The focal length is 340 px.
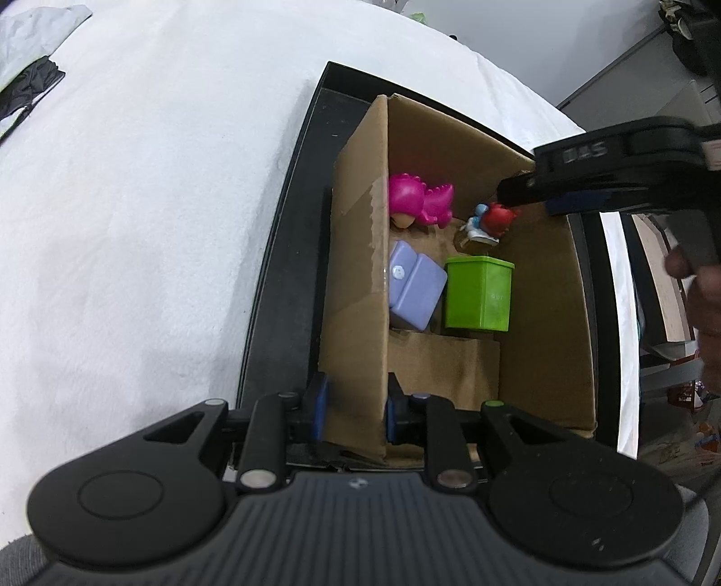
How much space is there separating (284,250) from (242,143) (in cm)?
10.2

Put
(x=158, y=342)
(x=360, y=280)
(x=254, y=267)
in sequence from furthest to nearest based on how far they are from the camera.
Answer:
(x=254, y=267), (x=158, y=342), (x=360, y=280)

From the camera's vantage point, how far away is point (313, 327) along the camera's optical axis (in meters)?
0.223

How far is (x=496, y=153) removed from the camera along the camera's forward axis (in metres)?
0.208

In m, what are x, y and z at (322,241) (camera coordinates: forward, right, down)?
(0.243, -0.026, -0.045)

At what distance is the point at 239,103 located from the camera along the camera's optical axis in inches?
9.85

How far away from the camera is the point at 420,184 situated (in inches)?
9.17

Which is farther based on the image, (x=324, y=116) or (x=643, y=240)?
(x=643, y=240)

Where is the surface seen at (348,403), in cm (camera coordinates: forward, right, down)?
(14.2, -0.5, 4.3)

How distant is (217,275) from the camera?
0.681ft

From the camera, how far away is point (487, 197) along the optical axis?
0.251m

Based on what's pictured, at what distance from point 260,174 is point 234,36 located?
0.216 metres

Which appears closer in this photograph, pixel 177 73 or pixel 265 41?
pixel 177 73

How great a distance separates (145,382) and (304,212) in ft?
0.534

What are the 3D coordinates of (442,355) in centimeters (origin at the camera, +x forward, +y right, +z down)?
(23.4, 6.0, 3.7)

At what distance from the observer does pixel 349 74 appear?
278 mm

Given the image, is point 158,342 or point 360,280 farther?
point 158,342

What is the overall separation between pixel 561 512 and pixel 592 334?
0.403m

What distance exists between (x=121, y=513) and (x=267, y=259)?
0.169 m

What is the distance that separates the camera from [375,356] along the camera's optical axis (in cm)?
12.9

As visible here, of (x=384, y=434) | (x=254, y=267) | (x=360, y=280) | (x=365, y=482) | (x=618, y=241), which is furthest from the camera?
(x=618, y=241)

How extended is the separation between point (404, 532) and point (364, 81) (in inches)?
13.86

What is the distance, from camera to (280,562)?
0.127 feet
